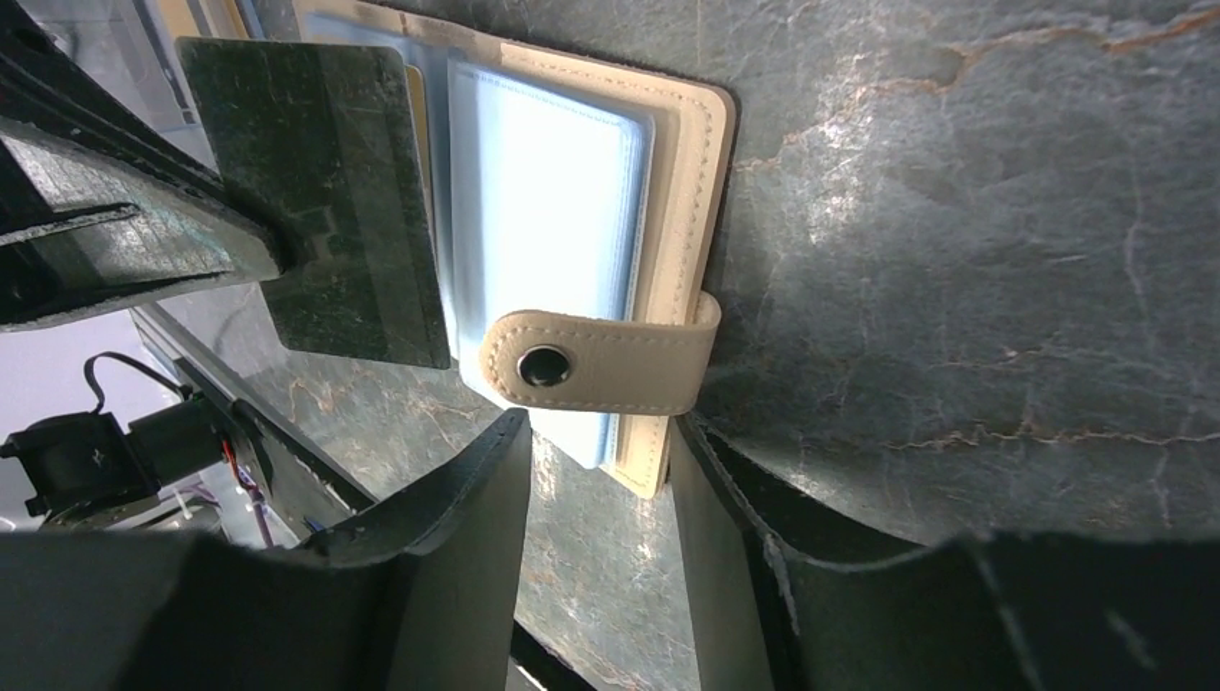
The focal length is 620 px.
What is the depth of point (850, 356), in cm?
11.5
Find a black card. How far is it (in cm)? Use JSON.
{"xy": [302, 104], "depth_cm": 14.2}
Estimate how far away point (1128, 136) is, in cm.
7.7
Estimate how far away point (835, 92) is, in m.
0.099
